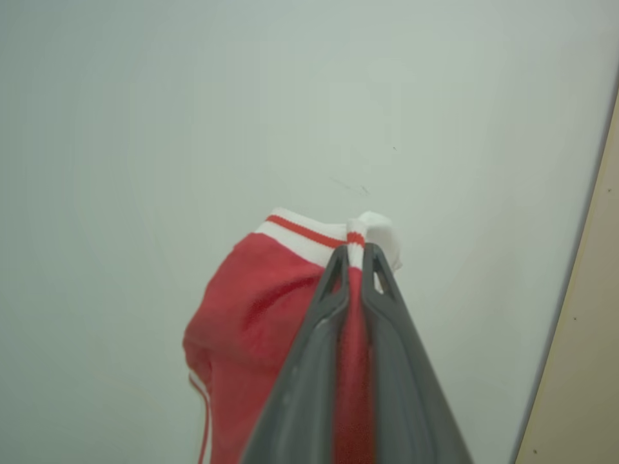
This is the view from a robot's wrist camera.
Query: Report the depth value at pixel <169, 352>. Give it in cm. A rough figure will do. Spell it out.
Result: forty-six centimetres
Query: What distance is there between pixel <117, 387> and pixel <107, 295>, in cm? A rough figure will do. Spell it out.
Result: thirteen centimetres
Query: Am I right that pixel <374, 165> is closer to the camera than pixel <160, 260>, or not?
Result: no
